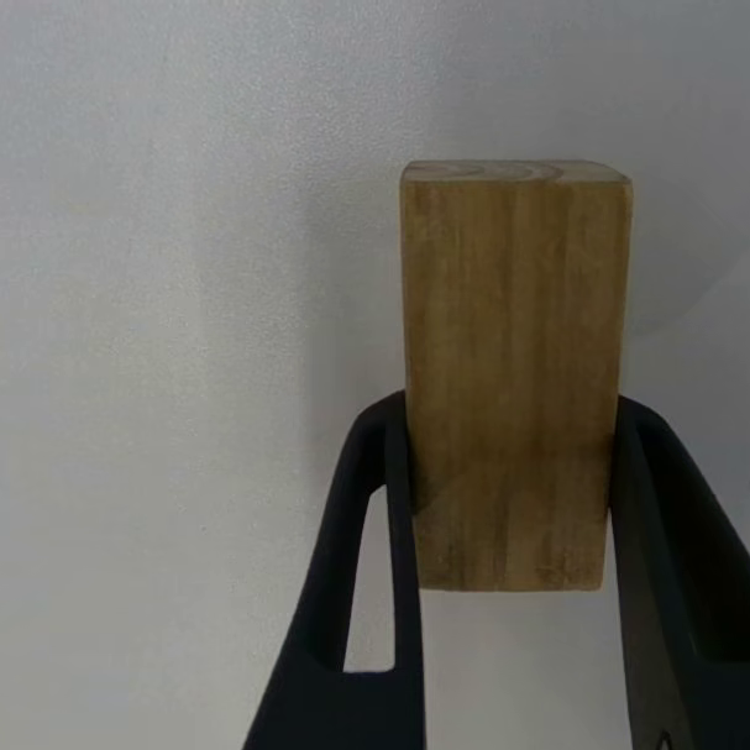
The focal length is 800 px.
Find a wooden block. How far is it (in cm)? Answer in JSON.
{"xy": [513, 224], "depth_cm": 9.5}
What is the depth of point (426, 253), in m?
0.097
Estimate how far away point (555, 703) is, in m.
0.163
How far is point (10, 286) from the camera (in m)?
0.124
